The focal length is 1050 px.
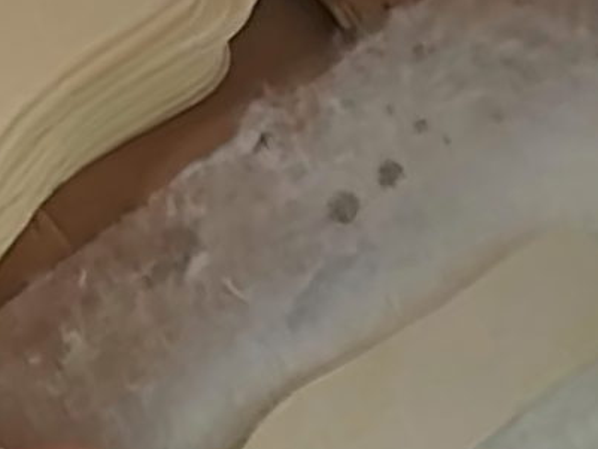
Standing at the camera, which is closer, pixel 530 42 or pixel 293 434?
pixel 293 434

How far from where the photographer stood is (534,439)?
554 mm

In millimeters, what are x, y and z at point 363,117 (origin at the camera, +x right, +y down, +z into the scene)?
(35, -59, 585)

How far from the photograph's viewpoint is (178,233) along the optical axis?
566 mm

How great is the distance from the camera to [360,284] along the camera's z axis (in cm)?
56.6

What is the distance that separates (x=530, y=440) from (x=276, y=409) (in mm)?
130

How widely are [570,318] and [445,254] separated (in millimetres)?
71

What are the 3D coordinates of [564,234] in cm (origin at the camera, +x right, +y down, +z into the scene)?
(13.9, 0.5, 57.3)

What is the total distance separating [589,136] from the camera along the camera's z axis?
59.5 centimetres

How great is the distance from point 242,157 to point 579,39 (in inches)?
7.88

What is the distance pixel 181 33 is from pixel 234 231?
0.359 feet

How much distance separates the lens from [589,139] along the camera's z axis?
0.594m

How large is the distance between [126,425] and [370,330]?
0.136 metres

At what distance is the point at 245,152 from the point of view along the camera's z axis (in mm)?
578

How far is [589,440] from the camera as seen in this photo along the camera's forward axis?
557 millimetres

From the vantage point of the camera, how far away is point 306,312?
56.0 cm

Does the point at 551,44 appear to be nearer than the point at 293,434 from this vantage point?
No

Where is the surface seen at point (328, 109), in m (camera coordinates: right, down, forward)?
(0.016, -0.063, 0.585)

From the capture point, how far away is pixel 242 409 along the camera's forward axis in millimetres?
543

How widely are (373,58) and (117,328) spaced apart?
20.6 cm

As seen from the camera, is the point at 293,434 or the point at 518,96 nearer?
the point at 293,434
